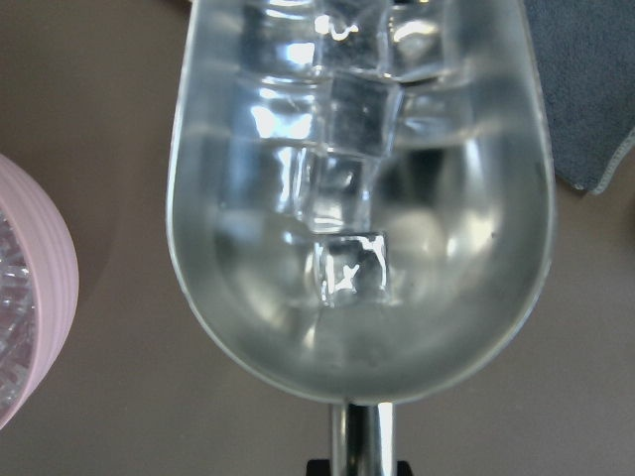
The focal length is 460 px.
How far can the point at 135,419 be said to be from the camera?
1.146 feet

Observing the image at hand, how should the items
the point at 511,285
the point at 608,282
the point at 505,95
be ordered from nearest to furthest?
the point at 511,285 < the point at 505,95 < the point at 608,282

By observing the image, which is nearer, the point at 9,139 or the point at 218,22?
the point at 218,22

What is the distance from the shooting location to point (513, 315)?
0.381 feet

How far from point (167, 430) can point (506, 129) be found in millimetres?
323

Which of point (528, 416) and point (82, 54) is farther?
point (528, 416)

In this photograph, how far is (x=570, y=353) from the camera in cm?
31.5

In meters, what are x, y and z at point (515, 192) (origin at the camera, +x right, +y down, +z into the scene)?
(0.059, -0.013, 0.138)

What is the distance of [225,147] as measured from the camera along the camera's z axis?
5.04 inches

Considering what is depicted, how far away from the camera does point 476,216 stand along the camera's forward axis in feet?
0.43

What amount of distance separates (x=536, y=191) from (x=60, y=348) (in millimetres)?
269

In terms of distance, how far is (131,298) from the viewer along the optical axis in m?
0.33

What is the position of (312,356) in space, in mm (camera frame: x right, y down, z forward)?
(-2, 27, 105)

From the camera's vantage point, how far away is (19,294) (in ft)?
0.96

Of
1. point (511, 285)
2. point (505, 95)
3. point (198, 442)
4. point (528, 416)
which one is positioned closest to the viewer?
point (511, 285)

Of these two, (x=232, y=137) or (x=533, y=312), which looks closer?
(x=232, y=137)

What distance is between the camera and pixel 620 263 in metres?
0.30

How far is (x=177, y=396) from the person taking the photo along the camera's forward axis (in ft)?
1.13

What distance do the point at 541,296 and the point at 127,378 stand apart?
0.994ft

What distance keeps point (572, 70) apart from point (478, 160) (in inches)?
7.49

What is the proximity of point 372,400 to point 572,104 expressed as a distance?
0.27 m

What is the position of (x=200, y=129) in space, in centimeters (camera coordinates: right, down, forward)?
(-3.2, -2.9, 12.6)

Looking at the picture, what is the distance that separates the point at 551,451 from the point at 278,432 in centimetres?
19.8
